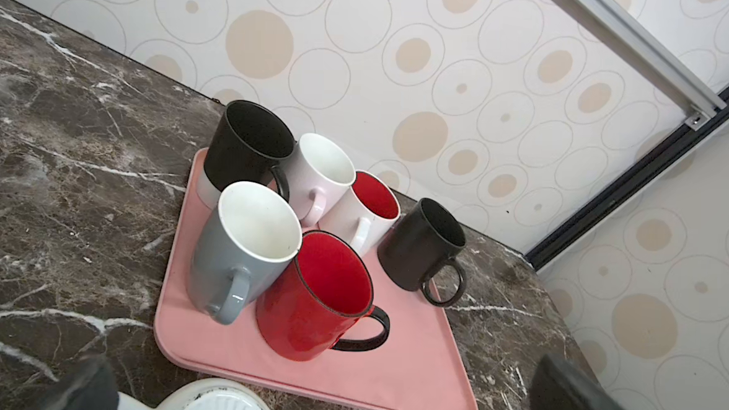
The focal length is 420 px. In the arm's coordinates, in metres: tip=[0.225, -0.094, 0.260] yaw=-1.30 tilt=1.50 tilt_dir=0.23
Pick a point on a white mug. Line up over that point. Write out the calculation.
White mug: pixel (322, 192)
Going straight down, the gripper lands: below the picture
Offset right in the picture: about 0.109 m
Offset up in the picture: about 0.312 m
Picture right, in the arm's axes = (cos(yaw), sin(yaw)) = (cos(-1.30), sin(-1.30)) = (0.267, -0.964)
Picture up, in the arm's axes = (-sin(yaw), cos(yaw)) = (0.964, 0.267)
Move = offset right * picture right + offset up * picture up = 0.109 * (0.267, -0.964) + 0.312 * (0.964, 0.267) = (0.330, -0.022) m
Goal = tip + move = (0.225, -0.094) + (0.330, -0.022) = (0.555, -0.116) m
Length of the move = sqrt(0.330^2 + (-0.022)^2) = 0.331 m
Lined up to begin with (within 0.02 m)? 0.331 >= 0.02, so no
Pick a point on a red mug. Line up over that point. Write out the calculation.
Red mug: pixel (305, 319)
Going straight down, the gripper lands: below the picture
Offset right in the picture: about 0.111 m
Offset up in the picture: about 0.178 m
Picture right, in the arm's axes = (cos(yaw), sin(yaw)) = (cos(-1.30), sin(-1.30)) = (0.267, -0.964)
Picture up, in the arm's axes = (-sin(yaw), cos(yaw)) = (0.964, 0.267)
Move = offset right * picture right + offset up * picture up = 0.111 * (0.267, -0.964) + 0.178 * (0.964, 0.267) = (0.201, -0.059) m
Goal = tip + move = (0.225, -0.094) + (0.201, -0.059) = (0.426, -0.153) m
Length of the move = sqrt(0.201^2 + (-0.059)^2) = 0.209 m
Lined up to begin with (within 0.02 m)? 0.209 >= 0.02, so no
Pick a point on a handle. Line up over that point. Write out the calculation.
Handle: pixel (363, 344)
Going straight down, the gripper lands: below the picture
Offset right in the picture: about 0.189 m
Offset up in the picture: about 0.196 m
Picture right, in the arm's axes = (cos(yaw), sin(yaw)) = (cos(-1.30), sin(-1.30)) = (0.267, -0.964)
Picture up, in the arm's axes = (-sin(yaw), cos(yaw)) = (0.964, 0.267)
Move = offset right * picture right + offset up * picture up = 0.189 * (0.267, -0.964) + 0.196 * (0.964, 0.267) = (0.239, -0.130) m
Goal = tip + move = (0.225, -0.094) + (0.239, -0.130) = (0.464, -0.224) m
Length of the move = sqrt(0.239^2 + (-0.130)^2) = 0.272 m
Lined up to begin with (within 0.02 m)? 0.272 >= 0.02, so no
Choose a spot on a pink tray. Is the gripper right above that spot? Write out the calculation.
Pink tray: pixel (405, 381)
Going straight down, the gripper lands: below the picture
Offset right in the picture: about 0.277 m
Offset up in the picture: about 0.208 m
Picture right, in the arm's axes = (cos(yaw), sin(yaw)) = (cos(-1.30), sin(-1.30)) = (0.267, -0.964)
Picture up, in the arm's axes = (-sin(yaw), cos(yaw)) = (0.964, 0.267)
Move = offset right * picture right + offset up * picture up = 0.277 * (0.267, -0.964) + 0.208 * (0.964, 0.267) = (0.274, -0.211) m
Goal = tip + move = (0.225, -0.094) + (0.274, -0.211) = (0.499, -0.305) m
Length of the move = sqrt(0.274^2 + (-0.211)^2) = 0.346 m
Lined up (within 0.02 m)? 0.346 >= 0.02, so no
